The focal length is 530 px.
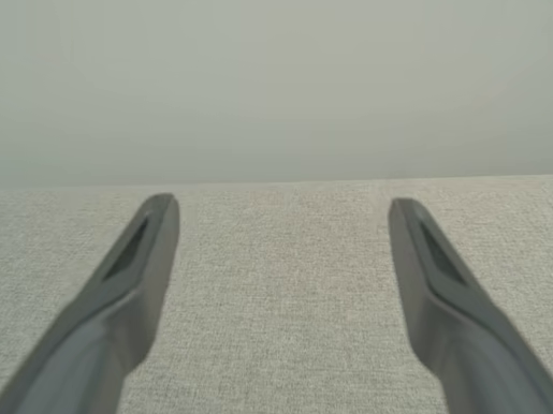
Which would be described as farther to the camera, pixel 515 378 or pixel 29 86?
pixel 29 86

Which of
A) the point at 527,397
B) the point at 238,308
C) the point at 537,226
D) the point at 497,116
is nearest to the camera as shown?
the point at 527,397

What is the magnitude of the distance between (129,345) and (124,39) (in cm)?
64.2

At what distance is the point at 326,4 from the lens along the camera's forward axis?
59.9cm

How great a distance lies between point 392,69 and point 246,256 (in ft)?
1.183

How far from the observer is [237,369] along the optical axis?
29.1 cm

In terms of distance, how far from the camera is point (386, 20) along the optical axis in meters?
0.600

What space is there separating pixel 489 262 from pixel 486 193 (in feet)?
0.367

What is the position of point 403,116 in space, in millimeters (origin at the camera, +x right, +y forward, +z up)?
(160, 660, 114)

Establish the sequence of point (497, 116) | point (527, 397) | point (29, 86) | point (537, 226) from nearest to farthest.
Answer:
point (527, 397), point (537, 226), point (497, 116), point (29, 86)

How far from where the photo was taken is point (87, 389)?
0.239ft

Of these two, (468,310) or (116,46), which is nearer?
(468,310)

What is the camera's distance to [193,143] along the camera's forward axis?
0.725m

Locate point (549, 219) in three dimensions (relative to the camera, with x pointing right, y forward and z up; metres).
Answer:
(0.204, 0.400, -0.009)

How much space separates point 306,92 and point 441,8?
0.609 feet

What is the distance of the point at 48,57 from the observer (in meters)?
0.688

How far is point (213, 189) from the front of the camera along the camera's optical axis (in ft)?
1.627

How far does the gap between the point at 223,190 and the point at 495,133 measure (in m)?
0.369

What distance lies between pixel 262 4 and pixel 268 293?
39.7 centimetres

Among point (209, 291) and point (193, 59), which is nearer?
point (209, 291)

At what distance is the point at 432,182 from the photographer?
486 millimetres

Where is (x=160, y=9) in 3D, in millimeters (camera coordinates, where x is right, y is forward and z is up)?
(-142, 630, 244)

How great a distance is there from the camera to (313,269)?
36.0 cm
